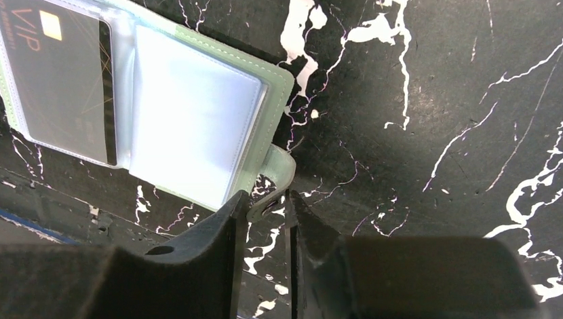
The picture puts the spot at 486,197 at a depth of 15.0 centimeters.
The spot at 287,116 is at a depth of 15.0 centimeters.
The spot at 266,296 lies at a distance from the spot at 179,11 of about 21.6 centimeters.
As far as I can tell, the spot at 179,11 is 13.2 centimeters from the camera.
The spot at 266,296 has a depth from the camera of 24.4 centimeters.
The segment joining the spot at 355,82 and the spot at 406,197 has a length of 7.2 centimeters.
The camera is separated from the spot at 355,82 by 13.3 centimeters.
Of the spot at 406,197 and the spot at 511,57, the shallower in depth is the spot at 511,57.
